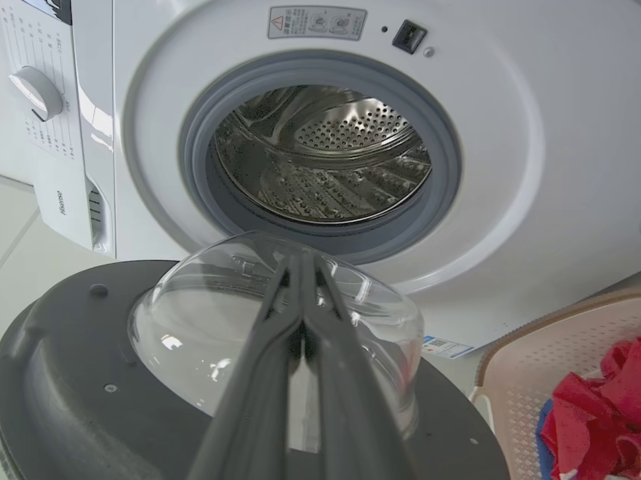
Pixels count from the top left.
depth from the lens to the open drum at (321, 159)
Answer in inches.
33.7 inches
